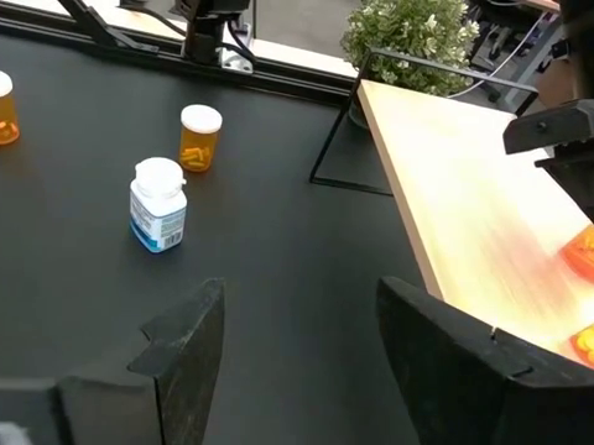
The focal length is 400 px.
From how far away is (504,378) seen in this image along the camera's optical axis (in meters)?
0.06

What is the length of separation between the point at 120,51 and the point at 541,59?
3.17 m

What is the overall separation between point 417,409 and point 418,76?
20.08 inches

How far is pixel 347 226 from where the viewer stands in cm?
48.7

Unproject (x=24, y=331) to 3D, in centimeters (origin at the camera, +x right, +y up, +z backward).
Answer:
(-21.5, -8.6, -29.5)

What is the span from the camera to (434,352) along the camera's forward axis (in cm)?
7.9

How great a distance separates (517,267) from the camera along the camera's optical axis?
294mm

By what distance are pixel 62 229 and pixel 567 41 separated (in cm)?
42.7

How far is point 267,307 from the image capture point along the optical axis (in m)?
0.38

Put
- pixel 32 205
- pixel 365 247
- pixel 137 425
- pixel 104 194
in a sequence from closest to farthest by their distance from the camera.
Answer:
pixel 137 425 < pixel 32 205 < pixel 104 194 < pixel 365 247

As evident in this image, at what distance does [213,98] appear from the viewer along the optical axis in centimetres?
58.1

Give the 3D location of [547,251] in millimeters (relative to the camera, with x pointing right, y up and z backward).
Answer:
(187, -22, -318)

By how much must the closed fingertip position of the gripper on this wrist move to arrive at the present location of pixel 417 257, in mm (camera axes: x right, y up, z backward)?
(80, -5, -170)

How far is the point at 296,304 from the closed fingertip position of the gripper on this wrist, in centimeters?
29.0

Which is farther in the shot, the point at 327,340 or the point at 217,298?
the point at 327,340

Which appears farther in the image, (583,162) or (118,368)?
(583,162)

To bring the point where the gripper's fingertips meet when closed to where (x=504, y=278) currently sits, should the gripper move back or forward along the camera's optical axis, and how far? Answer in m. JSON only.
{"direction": "forward", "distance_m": 0.172}

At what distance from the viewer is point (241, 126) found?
1.825ft

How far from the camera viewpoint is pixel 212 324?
8.5 cm

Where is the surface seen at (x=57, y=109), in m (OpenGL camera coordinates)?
(-0.295, 0.140, -0.469)

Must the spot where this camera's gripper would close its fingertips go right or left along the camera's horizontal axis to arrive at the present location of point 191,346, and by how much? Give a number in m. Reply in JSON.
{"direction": "left", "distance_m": 0.020}

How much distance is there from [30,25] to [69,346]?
0.50 m

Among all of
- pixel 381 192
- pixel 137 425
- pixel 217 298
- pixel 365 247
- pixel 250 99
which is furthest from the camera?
pixel 250 99

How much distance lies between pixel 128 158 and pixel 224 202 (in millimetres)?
124

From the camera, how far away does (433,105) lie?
0.43 metres

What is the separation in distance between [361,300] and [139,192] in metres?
0.24

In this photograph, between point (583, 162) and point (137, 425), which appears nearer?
point (137, 425)
